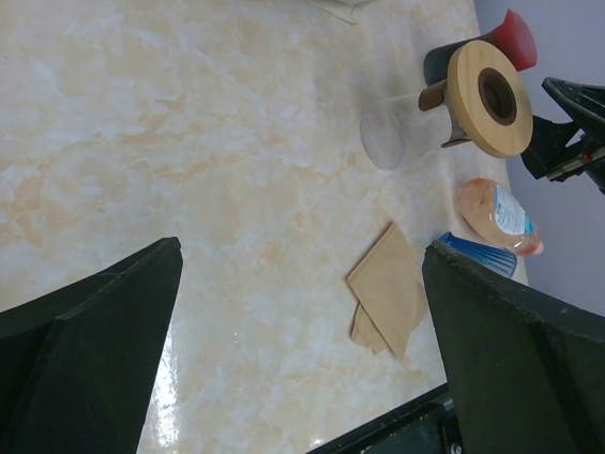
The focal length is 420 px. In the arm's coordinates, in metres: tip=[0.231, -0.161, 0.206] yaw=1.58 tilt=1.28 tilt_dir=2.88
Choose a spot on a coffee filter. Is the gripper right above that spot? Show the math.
Coffee filter: pixel (393, 289)
Going straight down, the gripper lands at: (119, 289)
Gap right in the picture ≈ 0.300 m
Gap up in the picture ≈ 0.018 m
Picture right, in the arm's axes = (cos(yaw), sin(yaw)) = (cos(1.58), sin(1.58)) = (-0.009, 1.000)
Picture up, in the arm's axes = (-sin(yaw), cos(yaw)) = (-1.000, -0.009)
Move = gap right × picture right + gap up × picture up = 0.300 × (-0.009, 1.000) + 0.018 × (-1.000, -0.009) = (-0.021, 0.300) m
Goal = tip + move = (0.231, -0.161) + (-0.021, 0.300) = (0.210, 0.139) m
Length of the move = √((-0.021)² + 0.300²) = 0.301 m
Lined up (within 0.02 m)? 0.301 ≥ 0.02, so no
